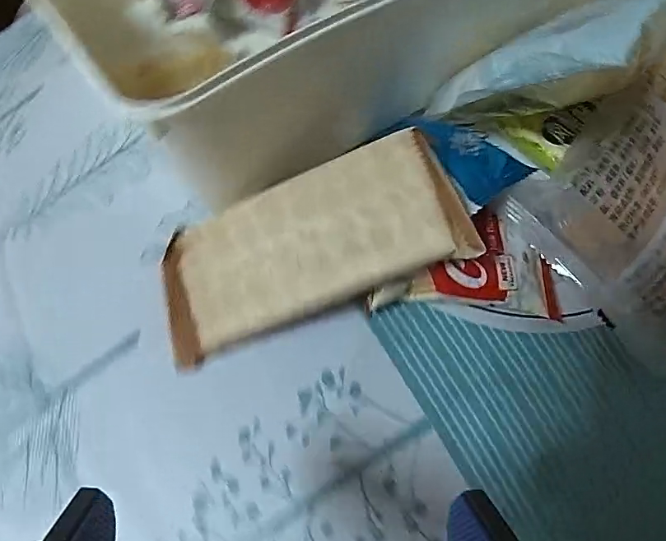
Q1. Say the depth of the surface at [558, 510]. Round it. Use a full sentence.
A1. Relative to the camera, the surface at [558, 510] sits at a depth of 17 cm.

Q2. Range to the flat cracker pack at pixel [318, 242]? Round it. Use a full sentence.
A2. From the viewpoint of this photo, the flat cracker pack at pixel [318, 242] is 20 cm away.

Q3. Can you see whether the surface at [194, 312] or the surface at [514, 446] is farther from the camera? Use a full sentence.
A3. In terms of distance to the camera, between the surface at [194, 312] and the surface at [514, 446] the larger belongs to the surface at [194, 312].

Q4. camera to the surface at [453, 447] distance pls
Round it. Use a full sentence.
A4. Along the camera's viewing axis, the surface at [453, 447] is 18 cm out.

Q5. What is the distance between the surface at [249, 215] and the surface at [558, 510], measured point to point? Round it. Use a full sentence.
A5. The vector from the surface at [249, 215] to the surface at [558, 510] has a length of 17 cm.

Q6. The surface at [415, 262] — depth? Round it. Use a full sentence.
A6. The camera is separated from the surface at [415, 262] by 19 cm.

